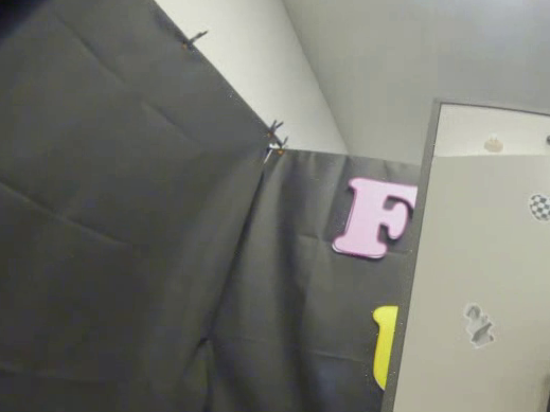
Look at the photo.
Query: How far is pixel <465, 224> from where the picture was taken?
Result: 16.9 centimetres
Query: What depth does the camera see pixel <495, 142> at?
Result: 19.1 centimetres
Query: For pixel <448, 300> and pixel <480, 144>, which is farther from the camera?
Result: Pixel <480, 144>
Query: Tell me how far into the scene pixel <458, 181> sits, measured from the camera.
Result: 18.5 centimetres
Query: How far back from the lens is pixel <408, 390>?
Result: 13.8 centimetres
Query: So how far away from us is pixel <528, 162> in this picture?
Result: 16.9 centimetres
